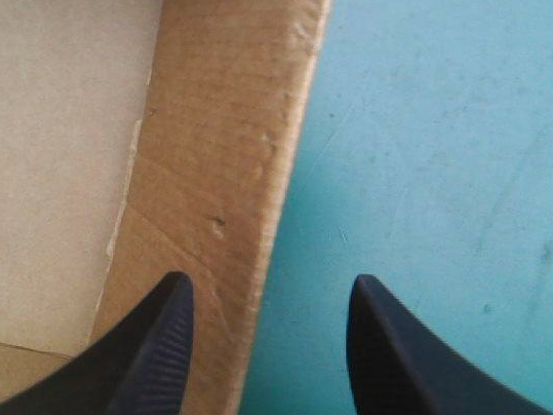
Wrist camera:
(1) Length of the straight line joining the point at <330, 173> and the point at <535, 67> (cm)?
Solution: 10.1 cm.
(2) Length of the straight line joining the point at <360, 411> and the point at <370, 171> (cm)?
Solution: 13.7 cm.
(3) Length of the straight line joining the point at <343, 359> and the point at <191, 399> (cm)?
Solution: 11.2 cm.
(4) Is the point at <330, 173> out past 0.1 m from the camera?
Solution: Yes.
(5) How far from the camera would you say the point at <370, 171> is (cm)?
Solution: 23.2 cm.
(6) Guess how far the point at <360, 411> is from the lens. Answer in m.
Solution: 0.111 m.
